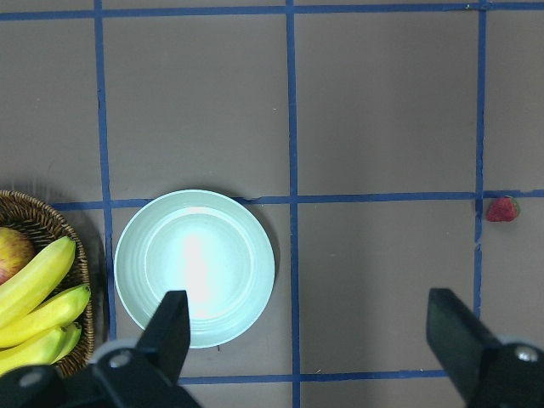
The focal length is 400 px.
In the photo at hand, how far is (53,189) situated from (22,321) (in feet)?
0.534

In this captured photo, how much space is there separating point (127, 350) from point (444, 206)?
0.480 meters

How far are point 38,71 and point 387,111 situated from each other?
0.440 m

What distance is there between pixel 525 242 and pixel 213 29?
0.485 metres

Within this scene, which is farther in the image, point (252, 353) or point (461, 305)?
point (252, 353)

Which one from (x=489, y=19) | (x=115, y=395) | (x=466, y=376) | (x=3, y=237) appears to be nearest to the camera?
(x=115, y=395)

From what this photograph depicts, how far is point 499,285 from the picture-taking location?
521 mm

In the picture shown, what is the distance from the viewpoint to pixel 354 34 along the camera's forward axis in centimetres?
49.5

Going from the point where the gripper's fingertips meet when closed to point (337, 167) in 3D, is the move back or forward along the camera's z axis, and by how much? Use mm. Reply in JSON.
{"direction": "forward", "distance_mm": 348}

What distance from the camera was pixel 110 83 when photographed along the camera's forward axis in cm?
49.7

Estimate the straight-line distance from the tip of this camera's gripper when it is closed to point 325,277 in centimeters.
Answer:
36.6

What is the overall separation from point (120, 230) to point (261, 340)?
0.232 meters

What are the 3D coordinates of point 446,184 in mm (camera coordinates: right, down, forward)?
(215, -24, 510)

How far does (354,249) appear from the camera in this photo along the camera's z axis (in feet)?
1.689

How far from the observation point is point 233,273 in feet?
1.675

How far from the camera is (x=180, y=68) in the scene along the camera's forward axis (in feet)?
1.629

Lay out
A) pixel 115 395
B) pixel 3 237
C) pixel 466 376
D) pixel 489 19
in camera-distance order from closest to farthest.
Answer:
1. pixel 115 395
2. pixel 466 376
3. pixel 3 237
4. pixel 489 19

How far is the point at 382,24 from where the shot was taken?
0.494 metres

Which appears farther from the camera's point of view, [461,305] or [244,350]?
[244,350]

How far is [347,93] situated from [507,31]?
0.709ft

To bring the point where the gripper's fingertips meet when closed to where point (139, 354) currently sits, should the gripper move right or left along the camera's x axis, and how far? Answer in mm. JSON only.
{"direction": "left", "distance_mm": 48}

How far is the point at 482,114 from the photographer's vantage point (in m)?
0.504

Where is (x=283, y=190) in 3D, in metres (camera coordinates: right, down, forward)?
(0.006, -0.015, 0.509)

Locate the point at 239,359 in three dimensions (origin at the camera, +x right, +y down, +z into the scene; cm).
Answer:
(-5.2, 20.8, 52.4)

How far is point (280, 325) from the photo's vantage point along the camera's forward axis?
1.710 ft

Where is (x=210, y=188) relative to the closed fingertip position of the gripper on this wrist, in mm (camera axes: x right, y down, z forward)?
(-99, -57, 349)

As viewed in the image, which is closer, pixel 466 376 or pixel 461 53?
pixel 466 376
